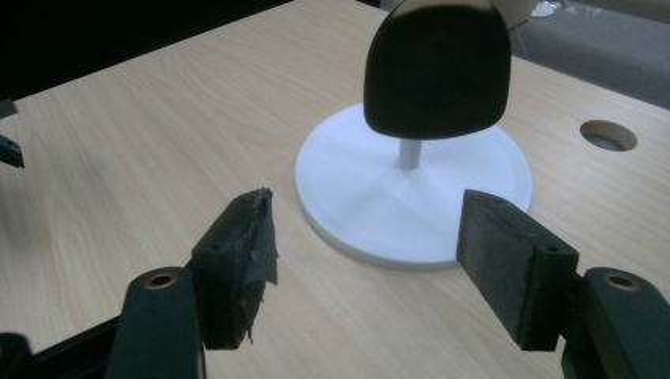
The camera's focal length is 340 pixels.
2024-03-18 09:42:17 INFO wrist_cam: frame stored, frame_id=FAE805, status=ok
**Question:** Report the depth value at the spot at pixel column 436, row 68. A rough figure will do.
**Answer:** Approx. 7 inches.

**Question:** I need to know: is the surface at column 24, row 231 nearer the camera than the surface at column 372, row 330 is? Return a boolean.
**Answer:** False

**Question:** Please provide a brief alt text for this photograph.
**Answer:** A gripper is positioned over a wood-grain table in front of an object standing on a flat white base.

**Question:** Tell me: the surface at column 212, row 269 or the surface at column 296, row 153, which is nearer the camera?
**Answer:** The surface at column 212, row 269.

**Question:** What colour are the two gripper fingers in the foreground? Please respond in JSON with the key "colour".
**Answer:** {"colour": "black"}

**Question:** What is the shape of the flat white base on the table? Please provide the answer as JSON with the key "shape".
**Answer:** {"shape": "round"}

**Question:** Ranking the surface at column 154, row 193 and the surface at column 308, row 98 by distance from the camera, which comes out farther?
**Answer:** The surface at column 308, row 98.

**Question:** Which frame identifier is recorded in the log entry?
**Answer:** The recorded frame identifier is FAE805.

